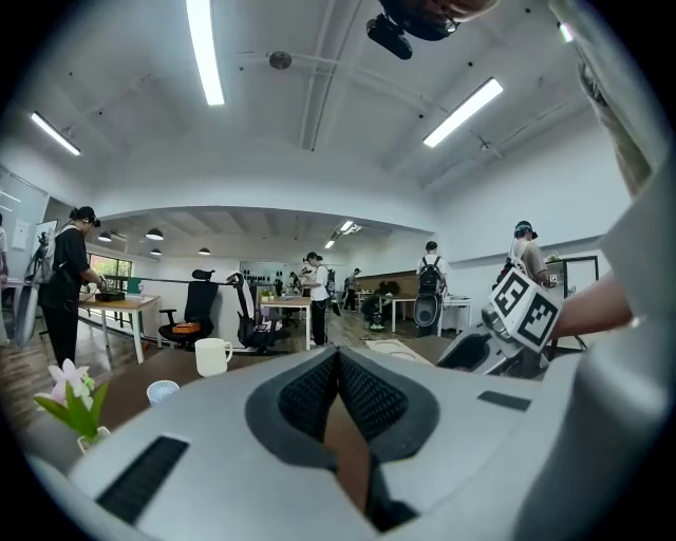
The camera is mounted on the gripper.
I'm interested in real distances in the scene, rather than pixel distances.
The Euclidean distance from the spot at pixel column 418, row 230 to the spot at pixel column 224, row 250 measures 233.8in.
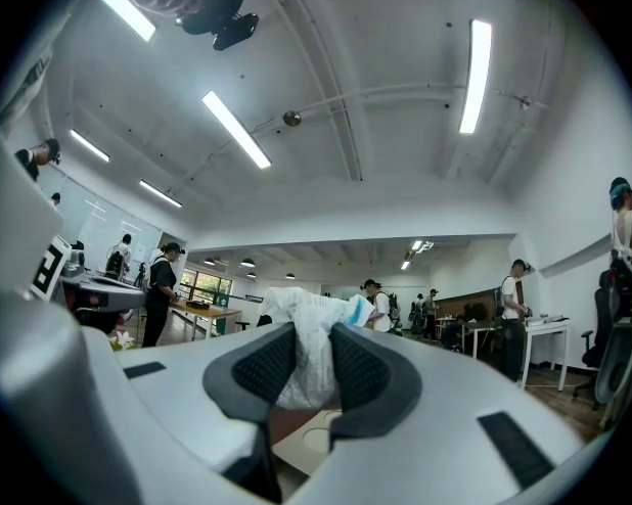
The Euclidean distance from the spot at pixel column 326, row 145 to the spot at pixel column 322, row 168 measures 21.0in.
